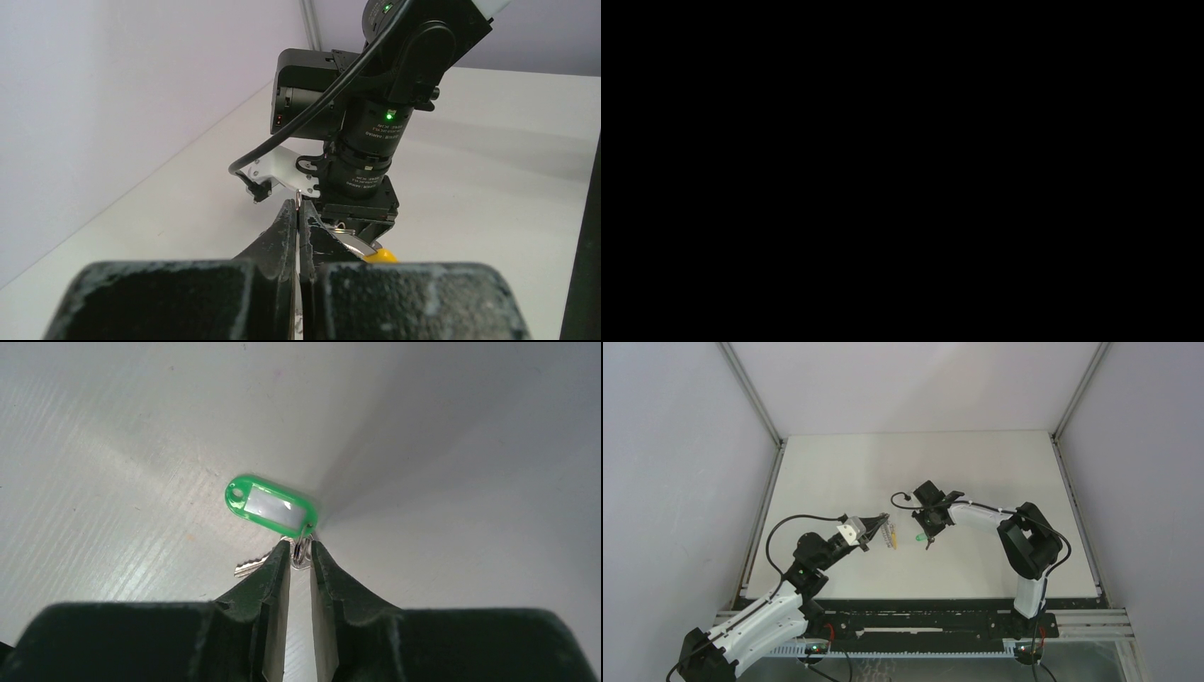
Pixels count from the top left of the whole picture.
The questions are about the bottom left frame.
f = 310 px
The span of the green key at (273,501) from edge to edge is 2.4 cm.
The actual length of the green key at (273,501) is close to 4.9 cm.
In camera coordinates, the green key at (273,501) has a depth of 15.6 cm.
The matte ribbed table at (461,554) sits 16.8 cm from the camera.
